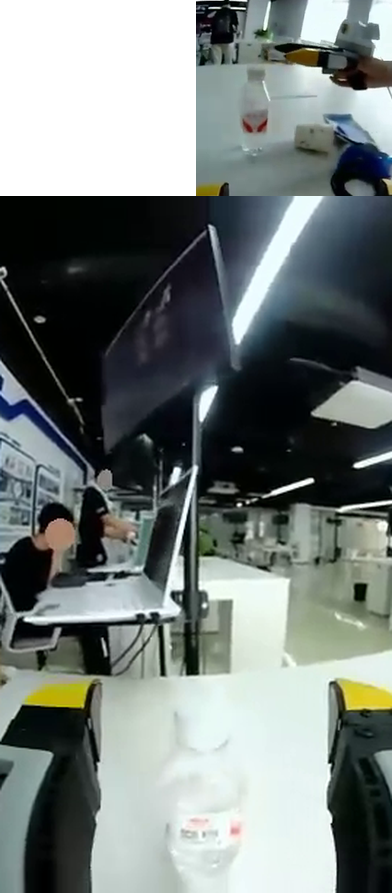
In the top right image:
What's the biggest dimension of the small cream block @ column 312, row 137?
Around 8.8 centimetres.
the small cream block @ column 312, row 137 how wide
Around 6.0 centimetres.
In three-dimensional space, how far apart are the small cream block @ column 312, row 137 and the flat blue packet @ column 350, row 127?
Around 17.4 centimetres.
